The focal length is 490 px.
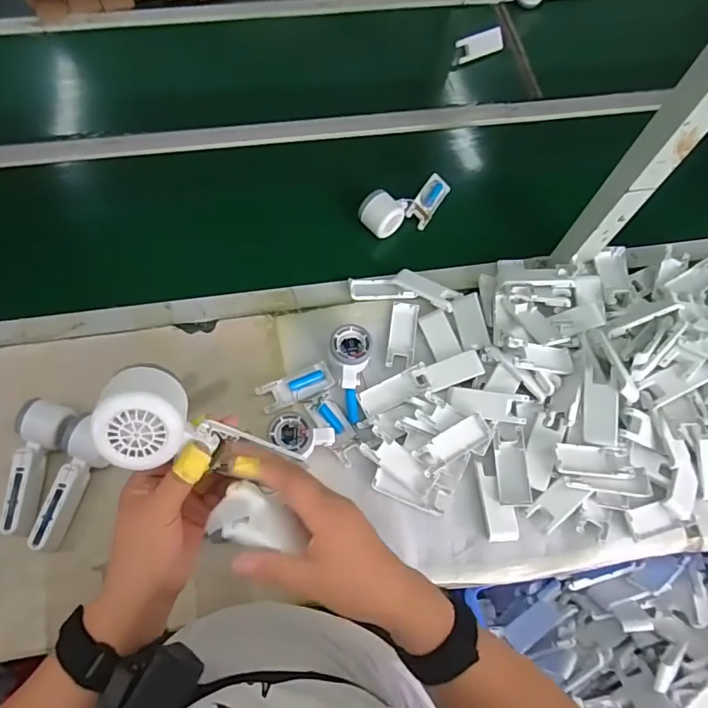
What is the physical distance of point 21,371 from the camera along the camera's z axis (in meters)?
0.63

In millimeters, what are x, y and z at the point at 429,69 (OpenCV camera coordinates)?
(163, -625, 1123)

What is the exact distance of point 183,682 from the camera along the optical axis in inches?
11.70

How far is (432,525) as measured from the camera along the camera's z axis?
614 mm

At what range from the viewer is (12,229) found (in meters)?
0.94

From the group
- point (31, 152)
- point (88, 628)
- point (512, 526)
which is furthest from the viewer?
point (31, 152)

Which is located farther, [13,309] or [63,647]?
[13,309]

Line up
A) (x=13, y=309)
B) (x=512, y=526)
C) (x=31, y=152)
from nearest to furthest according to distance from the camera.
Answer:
1. (x=512, y=526)
2. (x=31, y=152)
3. (x=13, y=309)

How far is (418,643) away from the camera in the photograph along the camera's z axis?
12.57 inches

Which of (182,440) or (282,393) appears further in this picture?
(282,393)

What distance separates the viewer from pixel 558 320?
70.5 cm

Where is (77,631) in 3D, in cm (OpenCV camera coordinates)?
(-18.2, 18.3, 30.4)

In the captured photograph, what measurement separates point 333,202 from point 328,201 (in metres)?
0.01

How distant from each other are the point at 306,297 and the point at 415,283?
0.541 ft

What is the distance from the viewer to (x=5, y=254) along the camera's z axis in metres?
0.95

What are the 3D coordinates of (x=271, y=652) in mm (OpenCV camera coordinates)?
(-68, 244, 387)

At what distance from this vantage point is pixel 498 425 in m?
0.66

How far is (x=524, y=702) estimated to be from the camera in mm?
328

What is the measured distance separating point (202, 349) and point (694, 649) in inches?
30.27

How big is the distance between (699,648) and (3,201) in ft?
4.41

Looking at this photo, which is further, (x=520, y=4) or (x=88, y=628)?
(x=520, y=4)

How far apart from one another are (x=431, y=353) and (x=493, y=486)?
0.646ft

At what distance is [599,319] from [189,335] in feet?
1.88
